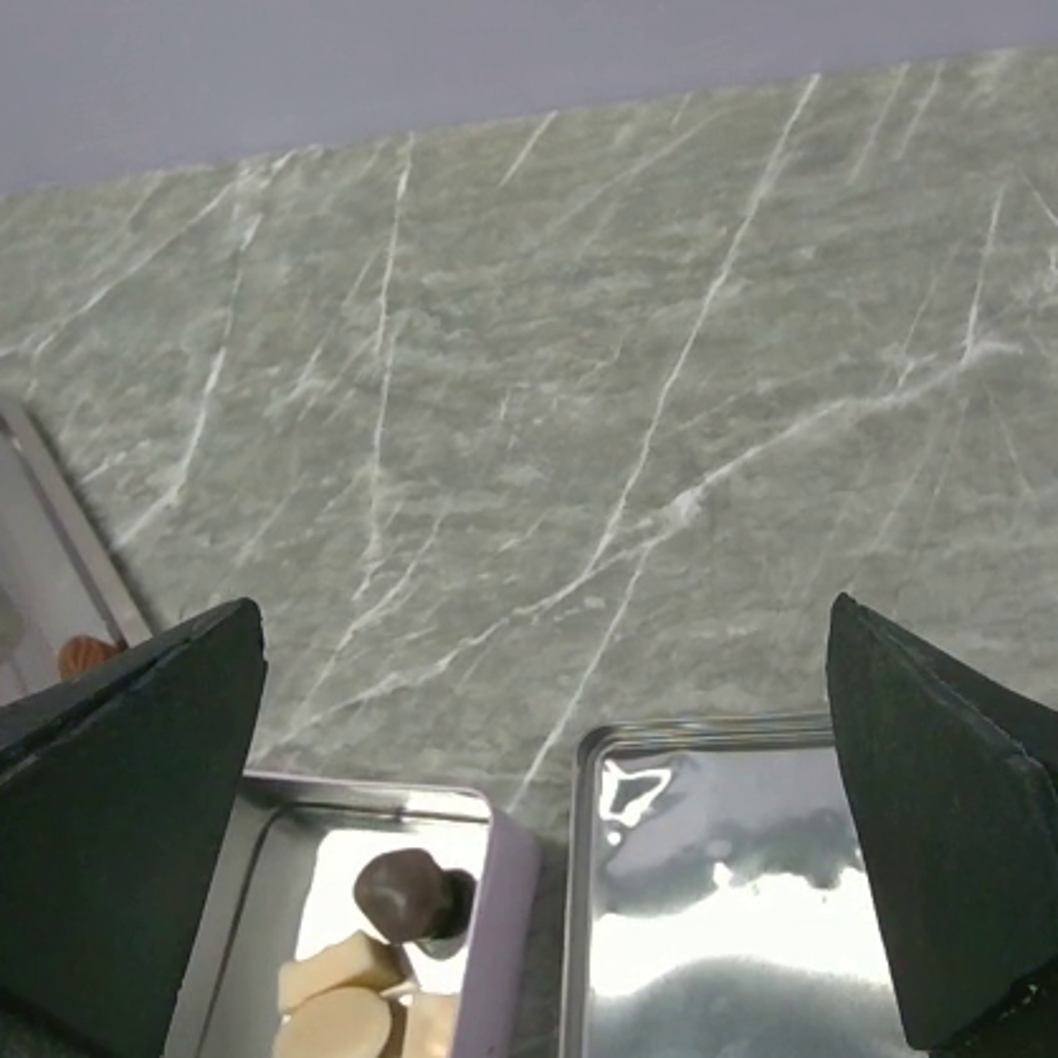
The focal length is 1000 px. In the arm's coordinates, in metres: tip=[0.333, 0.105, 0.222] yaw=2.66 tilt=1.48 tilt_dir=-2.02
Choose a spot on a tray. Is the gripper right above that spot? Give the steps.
Tray: at (725, 958)
Going straight down, the gripper lands at: (764, 922)
Error right in the image ≈ -0.014 m
Error up in the image ≈ -0.011 m
Image right, in the arm's axes = (cos(yaw), sin(yaw)) = (cos(2.66), sin(2.66)) = (-0.886, 0.463)
Image up, in the arm's axes = (-sin(yaw), cos(yaw)) = (-0.463, -0.886)
Move = error right * image right + error up * image up = -0.014 * (-0.886, 0.463) + (-0.011) * (-0.463, -0.886) = (0.017, 0.003) m
New position = tip + move = (0.333, 0.105) + (0.017, 0.003) = (0.350, 0.108) m
Length of the move = sqrt(0.017^2 + 0.003^2) = 0.017 m
Lined up (within 0.02 m)? 0.017 < 0.02, so yes
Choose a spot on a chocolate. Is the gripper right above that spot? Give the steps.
Chocolate: at (416, 902)
Going straight down, the gripper lands at: (764, 922)
Error right in the image ≈ -0.110 m
Error up in the image ≈ 0.006 m
Image right, in the arm's axes = (cos(yaw), sin(yaw)) = (cos(2.66), sin(2.66)) = (-0.886, 0.463)
Image up, in the arm's axes = (-sin(yaw), cos(yaw)) = (-0.463, -0.886)
Move = error right * image right + error up * image up = -0.110 * (-0.886, 0.463) + 0.006 * (-0.463, -0.886) = (0.095, -0.056) m
New position = tip + move = (0.333, 0.105) + (0.095, -0.056) = (0.428, 0.049) m
Length of the move = sqrt(0.095^2 + (-0.056)^2) = 0.110 m
Lined up (within 0.02 m)? 0.110 >= 0.02, so no
